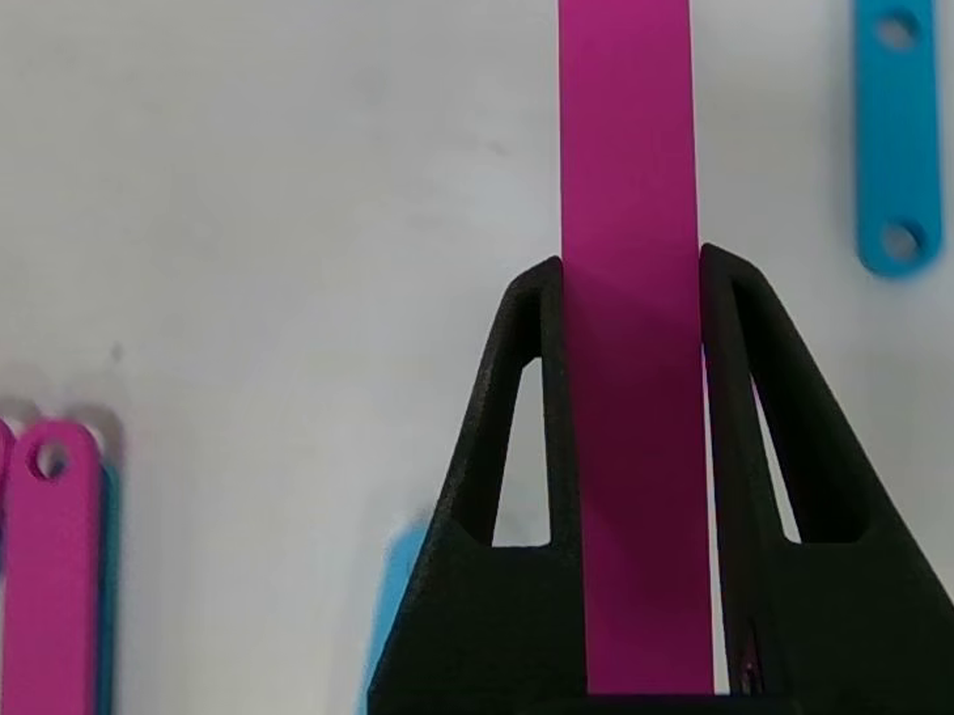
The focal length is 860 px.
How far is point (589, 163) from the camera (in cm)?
13.0
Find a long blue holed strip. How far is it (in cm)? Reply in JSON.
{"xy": [899, 169], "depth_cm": 19.0}
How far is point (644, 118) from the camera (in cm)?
13.1
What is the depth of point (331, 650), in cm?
19.1
